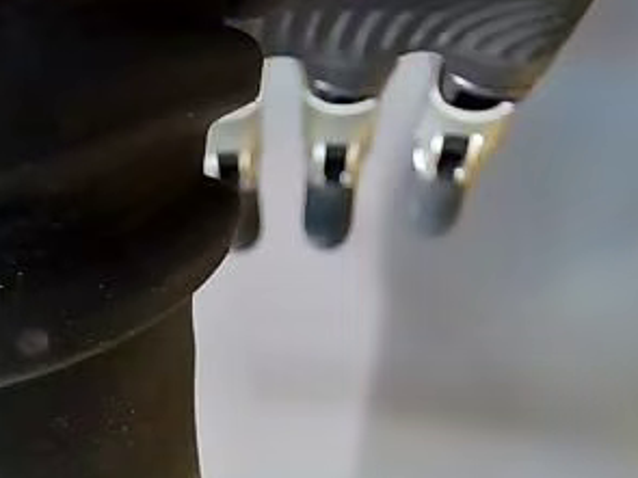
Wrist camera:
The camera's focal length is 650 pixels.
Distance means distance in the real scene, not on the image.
pixel (128, 221) / pixel (576, 3) distance: 0.072 m.
camera-to-pixel (576, 3) distance: 0.102 m.
pixel (128, 221) camera depth: 0.067 m.
pixel (126, 293) depth from viewpoint: 0.066 m.
pixel (559, 31) depth: 0.108 m.
pixel (102, 444) observed depth: 0.076 m.
depth to pixel (42, 435): 0.070 m.
estimated depth of pixel (81, 455): 0.074 m.
